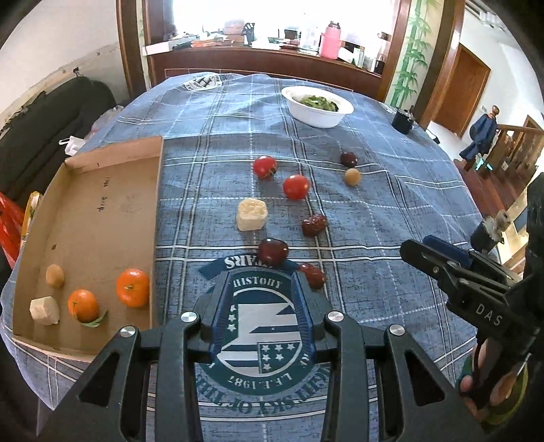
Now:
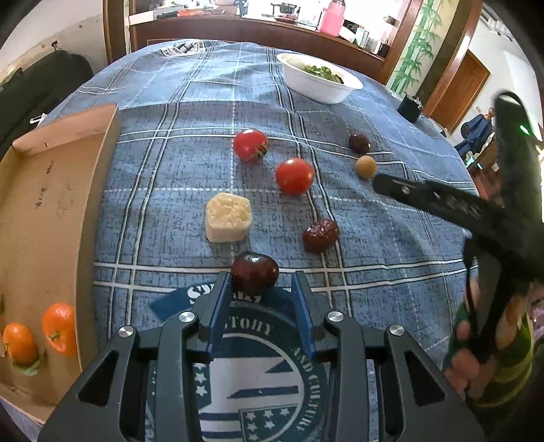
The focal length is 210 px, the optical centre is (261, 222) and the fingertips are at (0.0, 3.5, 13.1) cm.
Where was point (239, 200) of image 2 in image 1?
[259, 202]
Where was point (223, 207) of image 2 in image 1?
[248, 207]
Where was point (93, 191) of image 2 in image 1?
[157, 199]
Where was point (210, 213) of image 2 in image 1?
[241, 211]
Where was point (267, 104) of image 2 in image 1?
[276, 134]
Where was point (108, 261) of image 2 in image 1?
[167, 244]
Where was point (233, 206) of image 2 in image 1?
[255, 206]
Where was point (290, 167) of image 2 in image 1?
[292, 182]
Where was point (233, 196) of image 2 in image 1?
[255, 200]
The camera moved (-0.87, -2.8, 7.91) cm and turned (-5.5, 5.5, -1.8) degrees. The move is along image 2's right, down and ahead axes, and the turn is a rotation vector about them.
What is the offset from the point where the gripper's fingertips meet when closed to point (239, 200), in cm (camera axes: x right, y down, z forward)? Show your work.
Same point in image 1: (259, 202)
Lens distortion: small
With the camera's turn undone = (259, 202) rotated by (5.5, -5.5, 1.8) degrees = (240, 181)
Parallax in y = 181 − 200 = -19 px
Pixels from centre = 181 − 222 = -41 px
Depth = (focal length × move down − pixels from centre × move ahead) ÷ parallax = (210 × (-2.8) − (-41) × 7.91) ÷ (-19) = (-588 − (-324.31)) ÷ (-19) = -263.69 ÷ (-19) = 13.9 cm
Right of the camera = (x − centre x) × depth ÷ focal length = (239 − 261) × 13.9 ÷ 210 = -1.5 cm
Down from the camera = (y − centre y) × depth ÷ focal length = (200 − 222) × 13.9 ÷ 210 = -1.5 cm
From the fingertips = (right, down, depth) − fingertips = (-1.5, -1.5, 13.9) − (0.0, 3.5, 13.1) = (-1.5, -5.0, 0.8) cm
If I closed now, would that point be between the fingertips? no
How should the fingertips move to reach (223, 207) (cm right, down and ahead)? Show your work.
Same point in image 1: (248, 207)
Lens distortion: small
With the camera's turn undone = (248, 207) rotated by (5.5, -5.5, 1.8) degrees = (228, 186)
Parallax in y = 186 − 207 = -21 px
Pixels from centre = 186 − 222 = -36 px
Depth = (focal length × move down − pixels from centre × move ahead) ÷ parallax = (210 × (-2.8) − (-36) × 7.91) ÷ (-21) = (-588 − (-284.76)) ÷ (-21) = -303.24 ÷ (-21) = 14.4 cm
Right of the camera = (x − centre x) × depth ÷ focal length = (223 − 261) × 14.4 ÷ 210 = -2.6 cm
Down from the camera = (y − centre y) × depth ÷ focal length = (207 − 222) × 14.4 ÷ 210 = -1.0 cm
From the fingertips = (right, down, depth) − fingertips = (-2.6, -1.0, 14.4) − (0.0, 3.5, 13.1) = (-2.6, -4.5, 1.3) cm
If I closed now, would that point be between the fingertips? no
